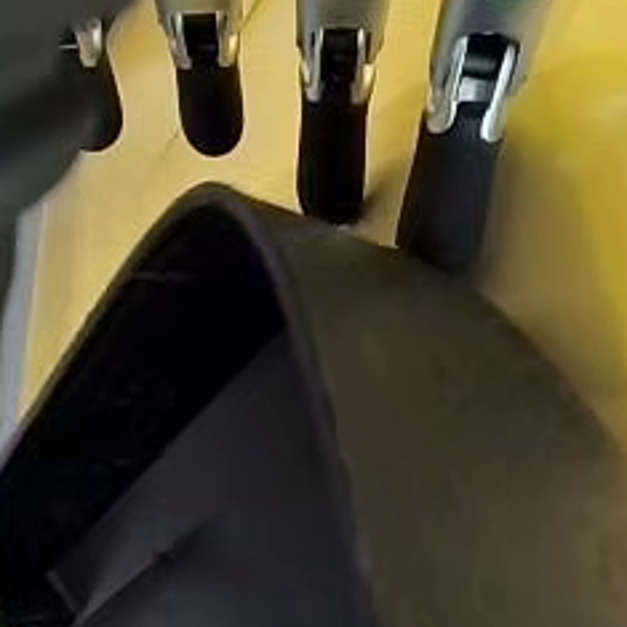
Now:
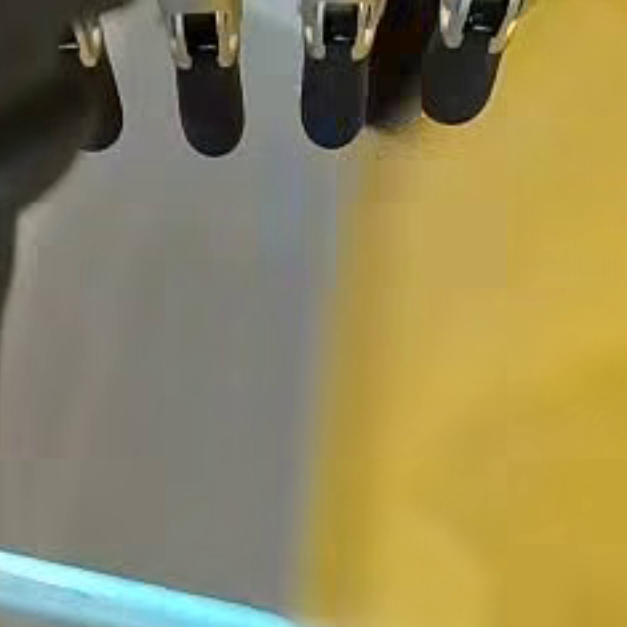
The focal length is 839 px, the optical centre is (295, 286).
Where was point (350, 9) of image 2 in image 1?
on the gripper
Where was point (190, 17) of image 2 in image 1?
on the gripper
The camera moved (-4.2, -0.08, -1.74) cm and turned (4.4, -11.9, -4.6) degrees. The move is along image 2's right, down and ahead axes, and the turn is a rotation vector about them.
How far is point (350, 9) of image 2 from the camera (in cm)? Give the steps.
Same point in image 1: it moves with the camera, so can't triangulate
Estimated depth ~ 13.7 cm
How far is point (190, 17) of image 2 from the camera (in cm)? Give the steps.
Same point in image 1: it moves with the camera, so can't triangulate
Estimated depth ~ 14.0 cm
